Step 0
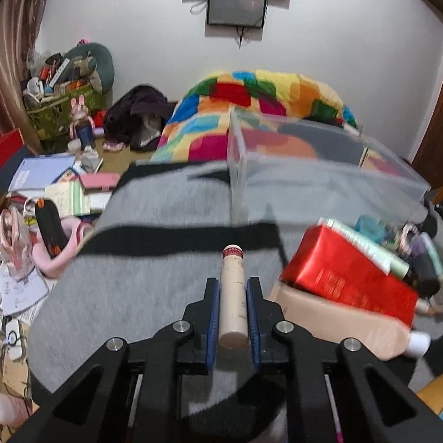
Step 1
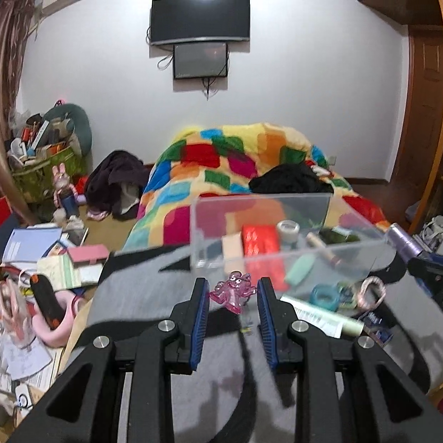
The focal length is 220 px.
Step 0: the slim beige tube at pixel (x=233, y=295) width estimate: 0.012 meters
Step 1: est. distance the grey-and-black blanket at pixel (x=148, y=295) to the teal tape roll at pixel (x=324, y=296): 0.219 meters
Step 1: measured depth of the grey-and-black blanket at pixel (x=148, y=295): 0.254 meters
